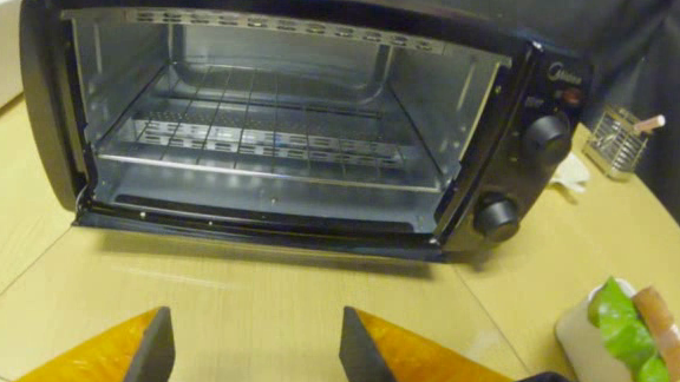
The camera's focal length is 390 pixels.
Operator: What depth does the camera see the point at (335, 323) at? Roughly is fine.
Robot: 0.24 meters
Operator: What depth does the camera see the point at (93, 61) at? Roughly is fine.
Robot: 0.19 meters
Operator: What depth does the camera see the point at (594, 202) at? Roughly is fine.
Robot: 0.45 meters
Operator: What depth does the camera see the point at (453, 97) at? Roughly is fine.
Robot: 0.27 meters
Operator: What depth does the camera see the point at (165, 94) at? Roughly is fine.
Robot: 0.37 meters
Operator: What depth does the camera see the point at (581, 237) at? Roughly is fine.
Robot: 0.38 meters
